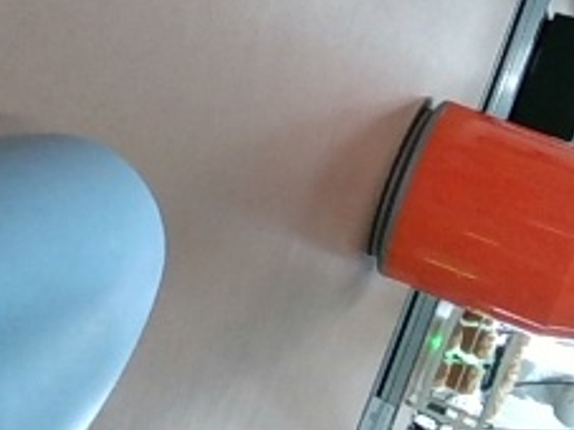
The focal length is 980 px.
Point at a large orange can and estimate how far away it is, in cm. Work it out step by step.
Position in the image: (509, 221)
Edges: (472, 307), (538, 135)
Span in pixels = sqrt((538 - 472)**2 + (307 - 135)**2) = 184 px
Real span ~ 16.5 cm
Depth = focal length * real span / span in pixels = 980 * 16.5 / 184 = 87.9 cm
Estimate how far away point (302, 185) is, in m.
0.599
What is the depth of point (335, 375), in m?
0.994
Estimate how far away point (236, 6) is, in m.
0.396
